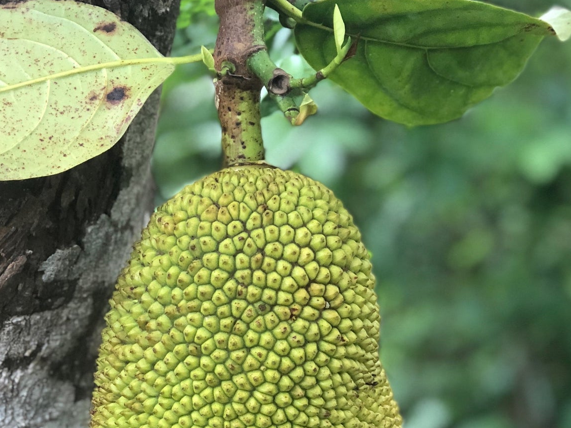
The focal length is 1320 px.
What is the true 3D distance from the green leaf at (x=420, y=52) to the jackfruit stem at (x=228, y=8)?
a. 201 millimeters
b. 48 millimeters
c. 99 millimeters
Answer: c. 99 millimeters
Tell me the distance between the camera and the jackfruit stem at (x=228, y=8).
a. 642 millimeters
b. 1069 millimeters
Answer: a. 642 millimeters
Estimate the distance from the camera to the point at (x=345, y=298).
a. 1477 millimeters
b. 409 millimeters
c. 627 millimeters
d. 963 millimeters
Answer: c. 627 millimeters
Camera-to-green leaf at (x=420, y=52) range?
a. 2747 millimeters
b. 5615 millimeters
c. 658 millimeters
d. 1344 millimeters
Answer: c. 658 millimeters
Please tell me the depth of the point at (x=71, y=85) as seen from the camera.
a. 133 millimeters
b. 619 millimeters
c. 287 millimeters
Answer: b. 619 millimeters
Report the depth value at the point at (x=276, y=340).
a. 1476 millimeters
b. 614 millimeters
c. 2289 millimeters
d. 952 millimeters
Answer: b. 614 millimeters
